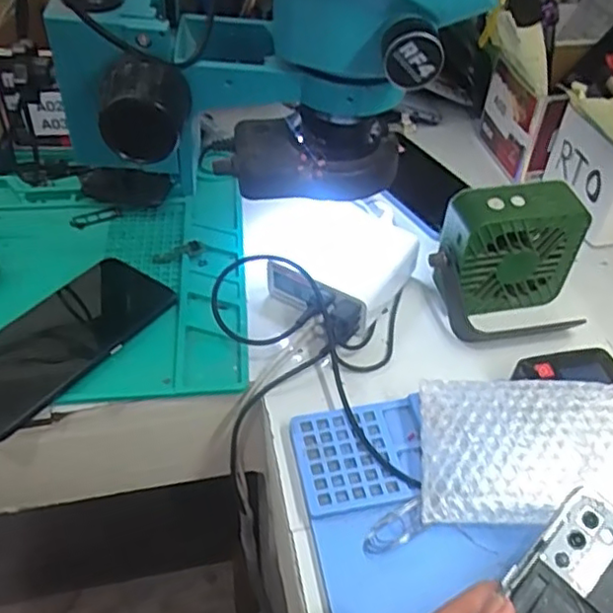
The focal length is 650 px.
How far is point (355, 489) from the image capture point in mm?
387

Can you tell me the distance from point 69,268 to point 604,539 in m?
0.421

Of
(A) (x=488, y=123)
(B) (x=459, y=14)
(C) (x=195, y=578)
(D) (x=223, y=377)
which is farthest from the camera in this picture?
(C) (x=195, y=578)

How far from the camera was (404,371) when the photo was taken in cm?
46.8

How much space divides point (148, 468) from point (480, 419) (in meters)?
0.258

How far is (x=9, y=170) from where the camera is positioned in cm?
60.4

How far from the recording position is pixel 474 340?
48.4 cm

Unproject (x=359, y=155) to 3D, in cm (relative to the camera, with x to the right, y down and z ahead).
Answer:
(3.7, -10.4, 45.0)

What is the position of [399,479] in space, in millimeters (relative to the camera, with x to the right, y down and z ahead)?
(56, 105, 391)

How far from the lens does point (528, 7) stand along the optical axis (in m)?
0.525

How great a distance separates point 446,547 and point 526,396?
0.103 meters

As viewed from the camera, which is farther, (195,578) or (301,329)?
(195,578)

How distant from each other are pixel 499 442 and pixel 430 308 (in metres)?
0.157

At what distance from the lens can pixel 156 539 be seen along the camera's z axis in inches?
42.87

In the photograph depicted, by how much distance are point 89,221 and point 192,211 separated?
9.0 cm

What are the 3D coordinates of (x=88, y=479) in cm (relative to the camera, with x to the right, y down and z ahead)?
(-16.5, 13.1, 49.7)

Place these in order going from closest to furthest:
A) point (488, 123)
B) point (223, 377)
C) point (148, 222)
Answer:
1. point (223, 377)
2. point (148, 222)
3. point (488, 123)

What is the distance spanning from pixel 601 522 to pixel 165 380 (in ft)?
0.927

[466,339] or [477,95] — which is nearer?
[466,339]

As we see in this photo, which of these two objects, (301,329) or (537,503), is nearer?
(537,503)

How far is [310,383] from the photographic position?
1.499 ft

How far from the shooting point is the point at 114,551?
107.8 centimetres

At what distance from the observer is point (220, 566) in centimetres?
111.1
